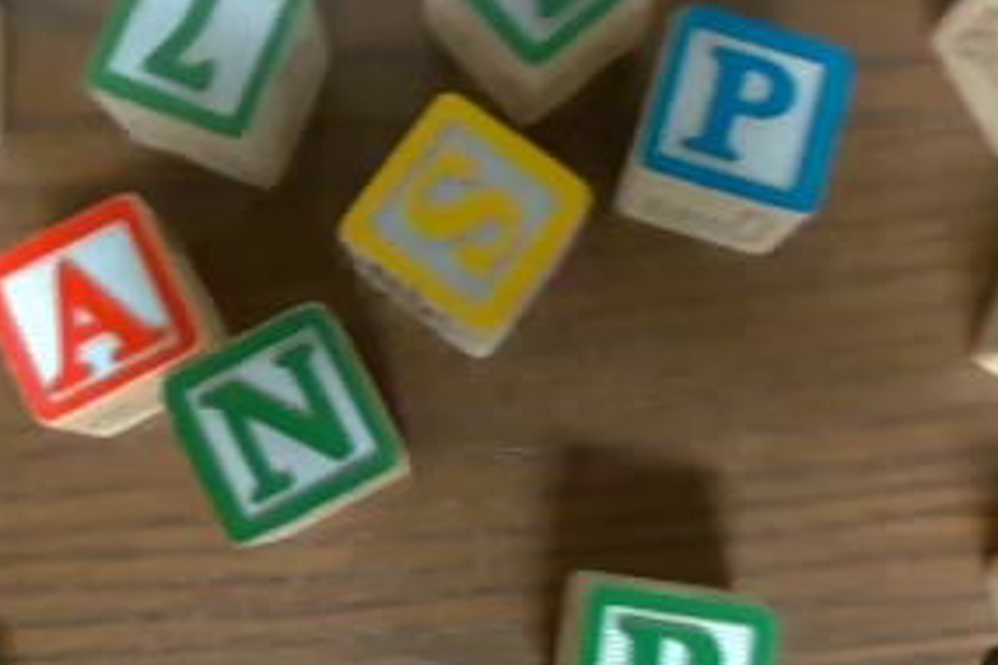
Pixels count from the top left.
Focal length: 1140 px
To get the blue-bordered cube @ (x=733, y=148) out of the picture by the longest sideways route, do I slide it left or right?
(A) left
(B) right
(A)
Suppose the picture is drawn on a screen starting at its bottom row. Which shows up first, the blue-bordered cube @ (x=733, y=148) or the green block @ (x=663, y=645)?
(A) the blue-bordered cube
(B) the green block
(B)
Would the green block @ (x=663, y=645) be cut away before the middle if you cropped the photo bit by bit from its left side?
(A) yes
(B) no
(B)
